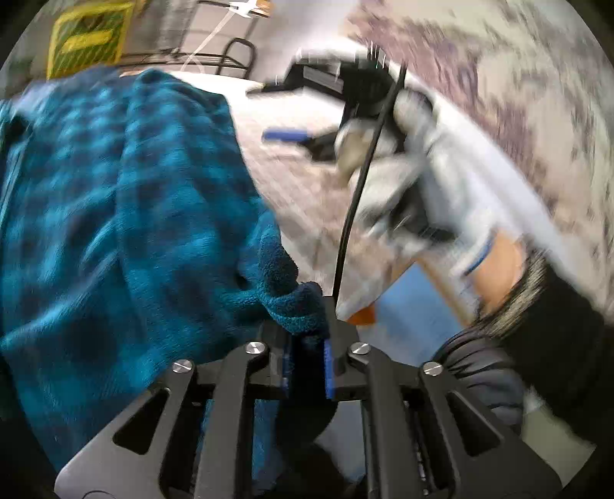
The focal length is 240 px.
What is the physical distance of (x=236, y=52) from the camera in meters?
1.042

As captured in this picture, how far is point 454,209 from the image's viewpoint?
0.154m

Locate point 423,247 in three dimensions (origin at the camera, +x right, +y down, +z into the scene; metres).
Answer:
(0.084, 0.002, 0.159)

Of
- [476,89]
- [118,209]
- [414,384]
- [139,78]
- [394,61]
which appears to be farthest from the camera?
[394,61]

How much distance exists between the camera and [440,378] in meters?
0.060

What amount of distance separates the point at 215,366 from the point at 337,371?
43 mm

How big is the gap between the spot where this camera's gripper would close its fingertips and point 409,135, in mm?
158

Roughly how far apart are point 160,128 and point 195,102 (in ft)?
0.323

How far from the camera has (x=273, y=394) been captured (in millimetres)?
66

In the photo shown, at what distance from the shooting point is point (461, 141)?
78.9cm

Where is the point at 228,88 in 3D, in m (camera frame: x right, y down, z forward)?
(-0.204, -0.394, 0.481)

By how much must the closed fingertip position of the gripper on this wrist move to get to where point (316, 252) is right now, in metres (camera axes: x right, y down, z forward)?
(0.009, -0.026, 0.142)

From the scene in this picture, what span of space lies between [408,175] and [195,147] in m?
0.210

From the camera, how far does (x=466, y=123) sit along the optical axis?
0.741 meters

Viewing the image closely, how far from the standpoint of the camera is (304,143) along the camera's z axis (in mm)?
251

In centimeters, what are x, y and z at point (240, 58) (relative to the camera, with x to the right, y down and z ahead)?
(-41.6, -112.7, 106.2)

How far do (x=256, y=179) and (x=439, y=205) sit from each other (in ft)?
0.746

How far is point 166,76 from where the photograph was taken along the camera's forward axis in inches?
10.39

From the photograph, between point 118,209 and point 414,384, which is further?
point 118,209

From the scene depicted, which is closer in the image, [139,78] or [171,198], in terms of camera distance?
[171,198]

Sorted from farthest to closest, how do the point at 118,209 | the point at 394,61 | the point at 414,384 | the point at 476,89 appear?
the point at 394,61 > the point at 476,89 > the point at 118,209 > the point at 414,384

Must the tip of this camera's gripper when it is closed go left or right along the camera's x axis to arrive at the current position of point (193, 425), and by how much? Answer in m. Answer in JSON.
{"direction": "left", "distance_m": 0.035}

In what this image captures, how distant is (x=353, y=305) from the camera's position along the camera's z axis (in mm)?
259

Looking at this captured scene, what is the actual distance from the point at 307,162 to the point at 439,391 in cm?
37.6

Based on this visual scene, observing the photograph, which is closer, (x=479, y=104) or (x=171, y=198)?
(x=171, y=198)

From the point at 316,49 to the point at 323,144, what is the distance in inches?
52.37

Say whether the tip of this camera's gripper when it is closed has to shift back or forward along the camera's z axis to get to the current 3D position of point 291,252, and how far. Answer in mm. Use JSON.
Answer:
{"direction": "forward", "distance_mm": 122}
